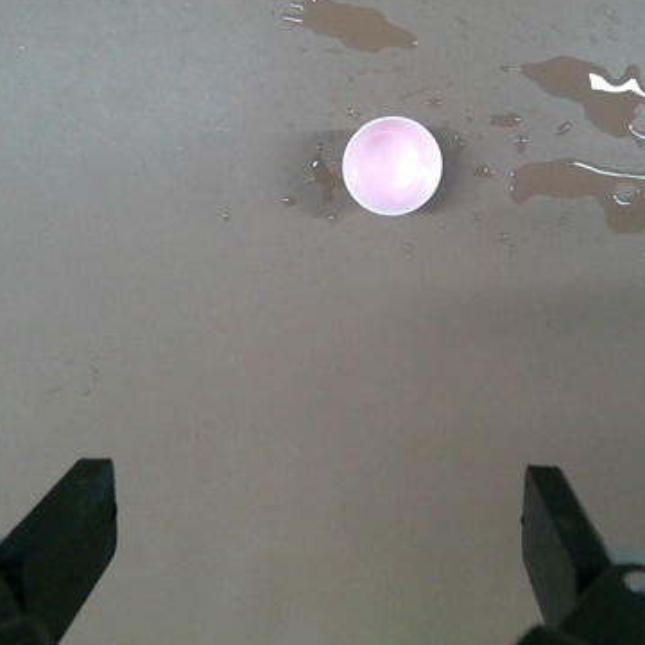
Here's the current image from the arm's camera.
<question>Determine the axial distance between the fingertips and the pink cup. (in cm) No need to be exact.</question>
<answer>42 cm.</answer>
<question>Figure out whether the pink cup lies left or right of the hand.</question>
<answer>Right.</answer>
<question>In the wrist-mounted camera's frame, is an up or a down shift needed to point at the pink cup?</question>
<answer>Up.</answer>
